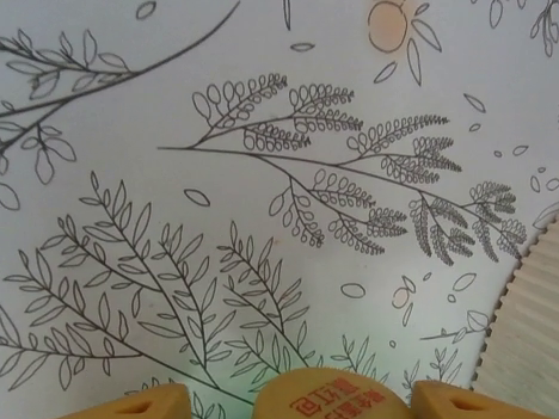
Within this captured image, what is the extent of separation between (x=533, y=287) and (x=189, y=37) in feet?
0.388

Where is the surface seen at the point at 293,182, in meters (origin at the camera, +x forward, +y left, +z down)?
(0.102, -0.003, -0.006)

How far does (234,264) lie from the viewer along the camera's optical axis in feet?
0.329

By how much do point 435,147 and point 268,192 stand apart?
0.046m

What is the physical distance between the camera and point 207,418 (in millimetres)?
107

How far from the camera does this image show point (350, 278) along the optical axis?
115 millimetres

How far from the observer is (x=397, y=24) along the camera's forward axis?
10.3cm

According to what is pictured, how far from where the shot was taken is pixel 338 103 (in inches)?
4.00

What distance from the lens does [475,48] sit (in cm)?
11.4

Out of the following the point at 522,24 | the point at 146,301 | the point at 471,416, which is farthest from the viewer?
the point at 522,24

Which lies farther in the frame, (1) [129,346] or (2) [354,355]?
(2) [354,355]

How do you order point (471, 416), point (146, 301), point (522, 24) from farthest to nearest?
point (522, 24), point (146, 301), point (471, 416)

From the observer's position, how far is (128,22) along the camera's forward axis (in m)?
0.081

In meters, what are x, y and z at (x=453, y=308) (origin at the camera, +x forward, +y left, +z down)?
(0.135, -0.051, 0.029)

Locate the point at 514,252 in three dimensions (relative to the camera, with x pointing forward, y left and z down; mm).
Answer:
(141, -72, 13)

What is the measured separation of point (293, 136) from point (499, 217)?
0.239 feet

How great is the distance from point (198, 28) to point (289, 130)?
0.026 m

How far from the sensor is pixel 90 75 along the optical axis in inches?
3.15

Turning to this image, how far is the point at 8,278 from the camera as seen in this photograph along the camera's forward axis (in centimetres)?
8.2

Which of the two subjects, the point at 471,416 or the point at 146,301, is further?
the point at 146,301

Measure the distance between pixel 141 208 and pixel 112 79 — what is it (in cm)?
2.3

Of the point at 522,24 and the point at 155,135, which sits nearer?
the point at 155,135

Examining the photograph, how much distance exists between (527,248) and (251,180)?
0.319 feet
